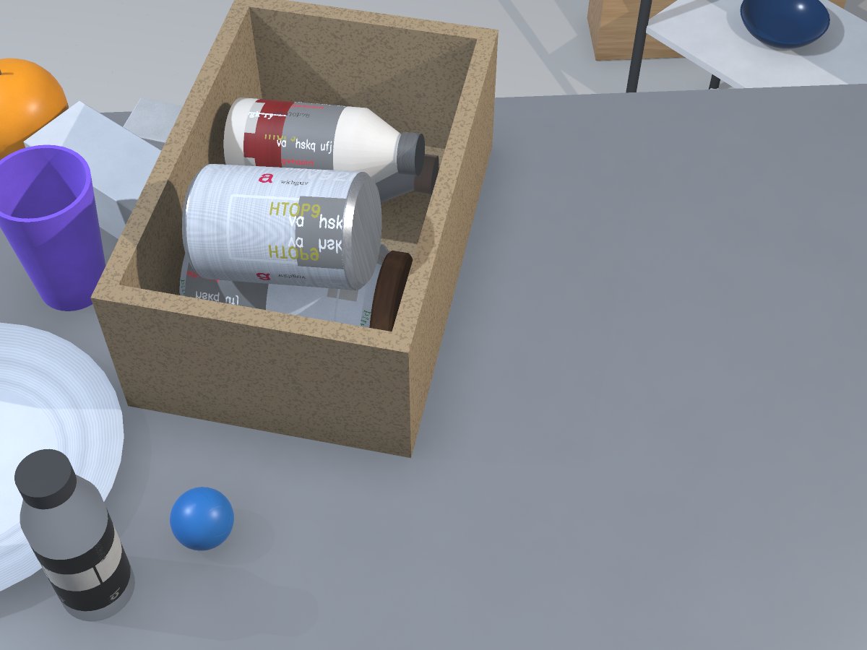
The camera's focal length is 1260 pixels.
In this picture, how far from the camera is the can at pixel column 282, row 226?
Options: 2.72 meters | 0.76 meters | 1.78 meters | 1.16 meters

0.76 meters

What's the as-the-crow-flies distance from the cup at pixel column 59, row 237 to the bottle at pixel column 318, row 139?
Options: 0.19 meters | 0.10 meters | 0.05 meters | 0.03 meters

0.19 meters

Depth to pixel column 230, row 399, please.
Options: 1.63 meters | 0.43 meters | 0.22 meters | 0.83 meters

0.83 meters

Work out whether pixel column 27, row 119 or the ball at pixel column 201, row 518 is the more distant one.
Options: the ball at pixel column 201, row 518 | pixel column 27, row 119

pixel column 27, row 119

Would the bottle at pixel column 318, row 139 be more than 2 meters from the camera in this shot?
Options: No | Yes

No

